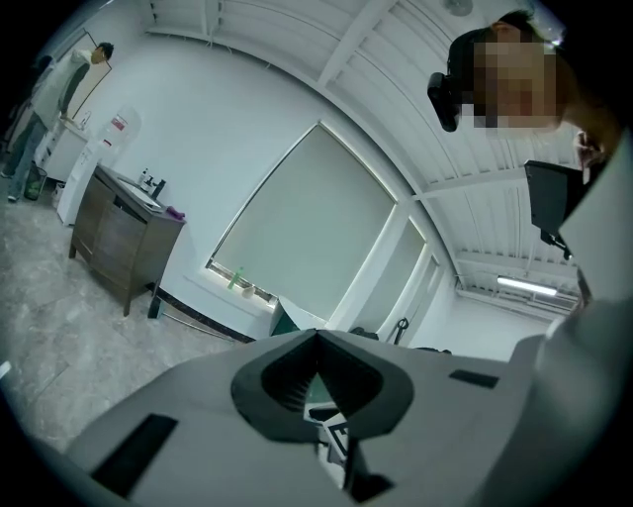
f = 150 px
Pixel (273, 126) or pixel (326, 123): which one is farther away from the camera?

pixel (326, 123)

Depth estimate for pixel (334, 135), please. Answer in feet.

5.3 feet

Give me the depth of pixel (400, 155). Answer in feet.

5.2 feet

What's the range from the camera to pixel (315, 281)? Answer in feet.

5.8 feet

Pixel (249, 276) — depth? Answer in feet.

4.9 feet

